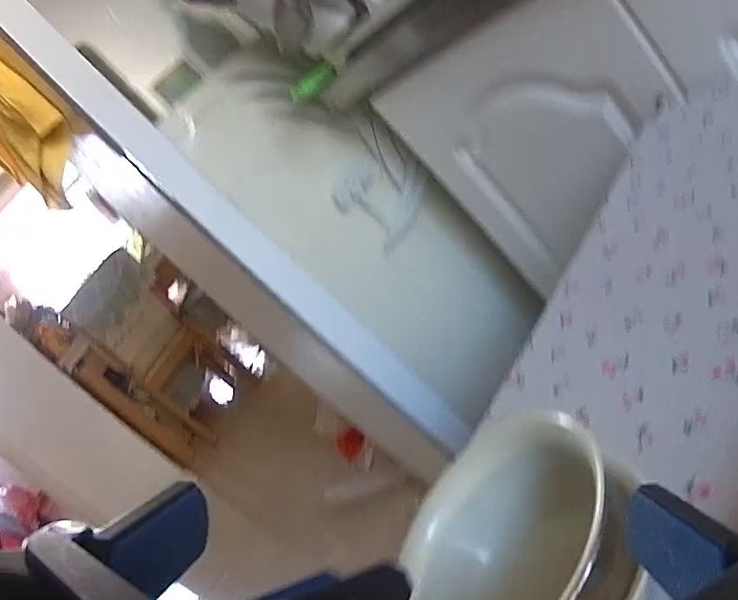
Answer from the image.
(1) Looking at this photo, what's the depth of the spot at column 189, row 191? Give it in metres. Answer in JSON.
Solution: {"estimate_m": 0.698}
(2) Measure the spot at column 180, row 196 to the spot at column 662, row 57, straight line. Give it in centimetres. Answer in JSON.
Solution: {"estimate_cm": 50.9}
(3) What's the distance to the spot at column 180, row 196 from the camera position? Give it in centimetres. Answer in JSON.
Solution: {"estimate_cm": 69.2}
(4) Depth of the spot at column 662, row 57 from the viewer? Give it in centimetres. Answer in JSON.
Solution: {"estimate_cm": 47.2}
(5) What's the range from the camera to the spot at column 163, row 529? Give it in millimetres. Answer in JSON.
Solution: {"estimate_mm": 107}
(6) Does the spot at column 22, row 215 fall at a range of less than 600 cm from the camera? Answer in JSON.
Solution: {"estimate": true}
